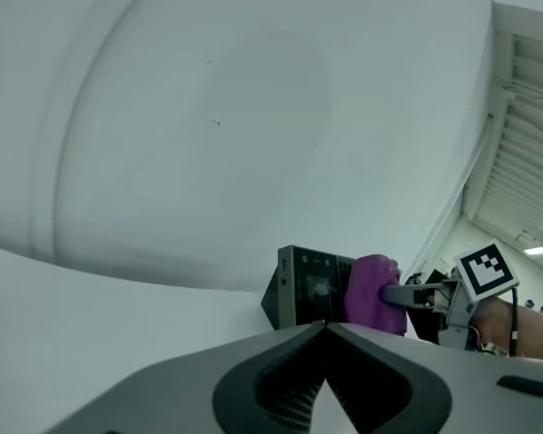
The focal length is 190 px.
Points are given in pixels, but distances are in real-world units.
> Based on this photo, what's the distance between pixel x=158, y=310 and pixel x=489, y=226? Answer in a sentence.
It comes to 660.0 cm.
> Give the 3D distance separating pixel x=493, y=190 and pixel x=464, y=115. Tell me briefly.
Roughly 340.1 cm in a straight line.
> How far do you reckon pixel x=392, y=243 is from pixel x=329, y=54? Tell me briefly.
Roughly 90.5 cm in a straight line.
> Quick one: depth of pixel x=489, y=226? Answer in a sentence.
It's about 319.5 cm away.
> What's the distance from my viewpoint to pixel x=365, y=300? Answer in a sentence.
The depth is 26.0 cm.
